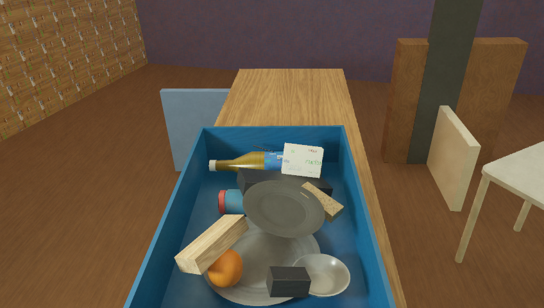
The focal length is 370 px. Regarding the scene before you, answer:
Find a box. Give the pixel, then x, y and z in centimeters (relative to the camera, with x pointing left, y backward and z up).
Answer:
(302, 160), at (-7.4, -89.3, -1.6)

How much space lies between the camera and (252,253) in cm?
77.9

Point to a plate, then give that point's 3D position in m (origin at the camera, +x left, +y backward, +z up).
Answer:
(283,208), at (-0.025, -0.760, -0.113)

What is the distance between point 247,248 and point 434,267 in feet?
3.432

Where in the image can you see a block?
(288,282)

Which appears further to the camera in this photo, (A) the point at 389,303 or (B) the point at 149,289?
(B) the point at 149,289

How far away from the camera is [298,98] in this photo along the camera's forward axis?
1486mm

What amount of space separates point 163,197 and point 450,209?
4.766 ft

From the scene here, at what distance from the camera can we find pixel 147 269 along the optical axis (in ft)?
2.027

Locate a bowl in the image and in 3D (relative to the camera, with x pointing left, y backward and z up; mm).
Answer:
(324, 274), at (-101, -701, -230)

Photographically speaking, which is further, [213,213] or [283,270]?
[213,213]

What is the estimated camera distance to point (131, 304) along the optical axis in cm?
55.4

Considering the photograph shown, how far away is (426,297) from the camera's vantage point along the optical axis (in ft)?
4.551

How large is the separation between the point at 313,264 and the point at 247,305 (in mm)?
147

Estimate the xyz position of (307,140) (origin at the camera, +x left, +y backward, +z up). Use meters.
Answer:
(-0.101, -1.039, 0.037)

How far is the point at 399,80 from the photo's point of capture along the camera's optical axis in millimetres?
1900

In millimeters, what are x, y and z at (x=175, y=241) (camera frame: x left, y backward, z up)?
(202, -770, -183)

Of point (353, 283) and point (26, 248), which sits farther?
point (26, 248)

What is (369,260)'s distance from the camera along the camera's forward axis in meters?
0.669

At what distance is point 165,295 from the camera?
0.699 m

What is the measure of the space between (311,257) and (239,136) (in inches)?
17.40
